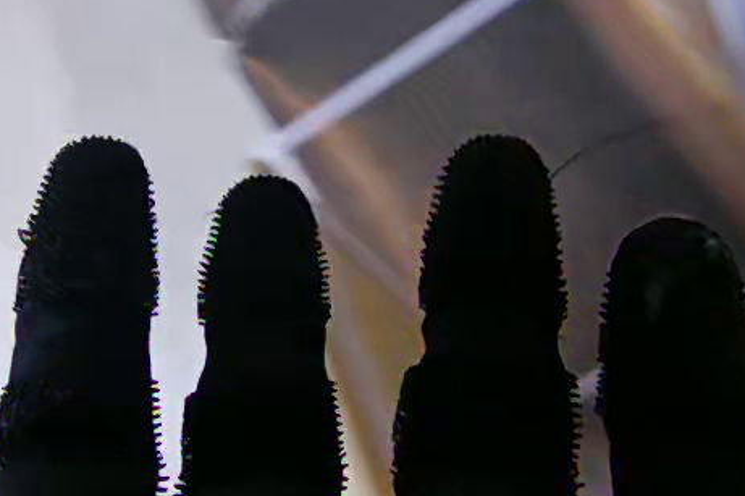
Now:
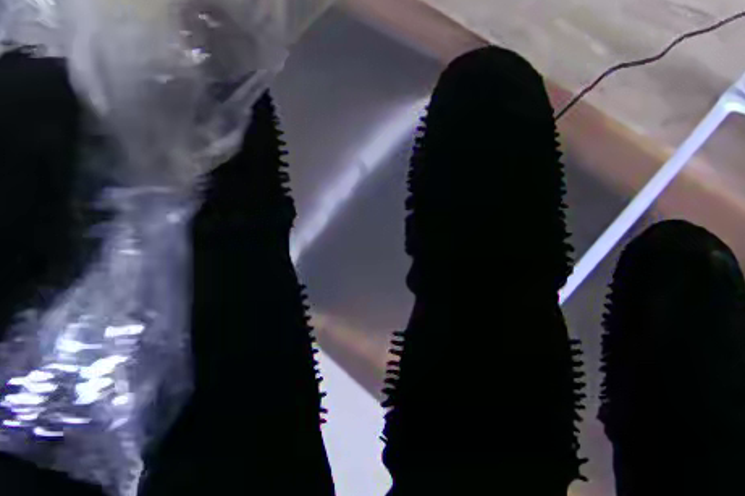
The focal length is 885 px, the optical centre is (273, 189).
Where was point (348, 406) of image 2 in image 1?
[263, 157]
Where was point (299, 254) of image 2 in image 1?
[259, 5]
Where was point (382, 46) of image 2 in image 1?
out of view
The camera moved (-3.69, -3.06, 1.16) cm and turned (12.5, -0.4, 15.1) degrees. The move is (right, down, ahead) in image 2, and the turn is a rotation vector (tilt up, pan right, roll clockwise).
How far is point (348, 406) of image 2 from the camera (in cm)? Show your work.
Same point in image 1: (263, 157)
Lens distortion: small
Without the rotation = (263, 157) rotated by (-12.5, 0.4, -15.1) degrees = (287, 353)
Disparity in x = 287 - 348 = -61 px
Pixels from centre = 287 - 273 = 14 px
Depth = (focal length × move right - pixels from centre × move ahead) / disparity = (885 × (-3.69) - 14 × 1.16) / (-61) = (-3265.65 - 16.24) / (-61) = -3281.89 / (-61) = 53.8 cm
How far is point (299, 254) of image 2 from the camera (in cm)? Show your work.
Same point in image 1: (259, 5)
Lens distortion: small
Without the rotation = (259, 5) rotated by (-12.5, 0.4, -15.1) degrees = (244, 207)
Disparity in x = 244 - 299 = -55 px
Pixels from centre = 244 - 273 = -29 px
Depth = (focal length × move right - pixels from centre × move ahead) / disparity = (885 × (-3.69) - (-29) × 1.16) / (-55) = (-3265.65 - (-33.64)) / (-55) = -3232.01 / (-55) = 58.8 cm
